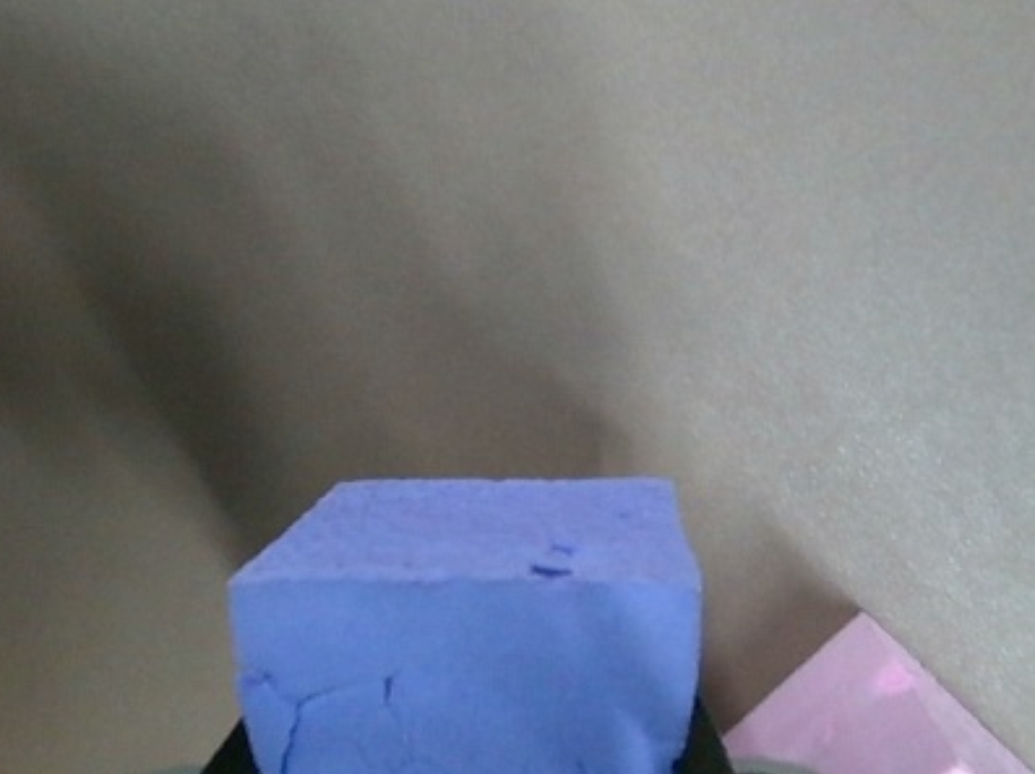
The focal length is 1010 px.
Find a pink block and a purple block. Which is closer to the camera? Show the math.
Pink block: at (861, 715), depth ≈ 17.5 cm
Purple block: at (473, 655), depth ≈ 12.0 cm
Comparison: 12.0 < 17.5
Closer: purple block
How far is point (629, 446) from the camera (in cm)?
20.3
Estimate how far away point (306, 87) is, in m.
0.200
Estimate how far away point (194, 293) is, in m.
0.206
